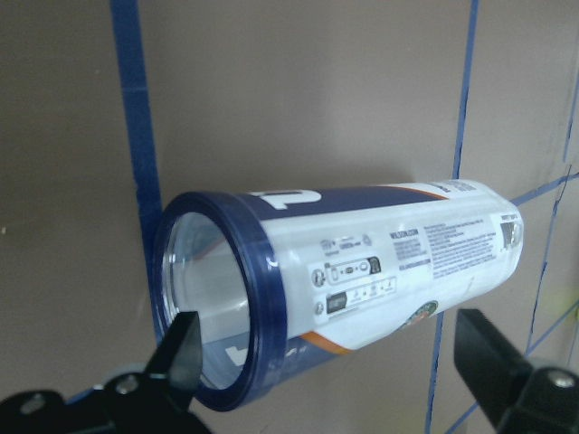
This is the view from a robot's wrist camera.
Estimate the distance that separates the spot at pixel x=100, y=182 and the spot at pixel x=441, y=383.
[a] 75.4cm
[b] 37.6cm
[b] 37.6cm
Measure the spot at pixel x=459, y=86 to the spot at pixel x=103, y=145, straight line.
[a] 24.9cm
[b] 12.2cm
[a] 24.9cm
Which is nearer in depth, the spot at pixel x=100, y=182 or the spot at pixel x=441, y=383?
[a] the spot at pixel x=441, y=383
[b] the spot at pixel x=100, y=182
[b] the spot at pixel x=100, y=182
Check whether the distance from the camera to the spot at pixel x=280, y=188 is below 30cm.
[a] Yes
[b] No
[a] Yes
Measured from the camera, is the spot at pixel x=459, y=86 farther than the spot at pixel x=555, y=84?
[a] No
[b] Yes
[a] No
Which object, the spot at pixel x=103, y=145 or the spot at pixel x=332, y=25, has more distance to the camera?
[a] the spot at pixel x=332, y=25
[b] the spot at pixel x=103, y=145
[a] the spot at pixel x=332, y=25
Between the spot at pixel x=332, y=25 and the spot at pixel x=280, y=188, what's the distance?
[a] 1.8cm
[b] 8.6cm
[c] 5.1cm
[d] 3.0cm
[b] 8.6cm
